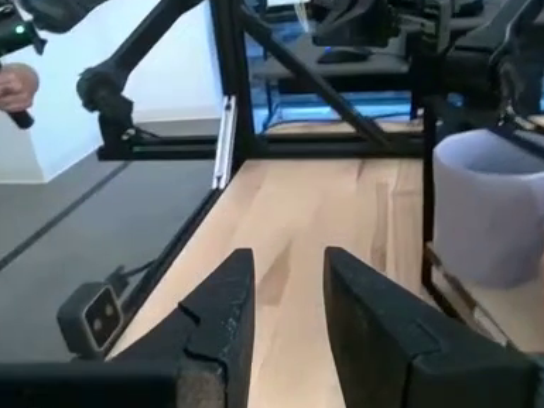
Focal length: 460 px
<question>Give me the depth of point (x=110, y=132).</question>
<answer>~81.1 cm</answer>
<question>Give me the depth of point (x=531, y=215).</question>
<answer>~31.7 cm</answer>
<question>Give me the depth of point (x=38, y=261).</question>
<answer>~220.0 cm</answer>
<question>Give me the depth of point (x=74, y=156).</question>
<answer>~330.9 cm</answer>
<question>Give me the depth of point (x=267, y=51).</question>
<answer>~69.1 cm</answer>
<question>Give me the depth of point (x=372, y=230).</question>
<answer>~53.6 cm</answer>
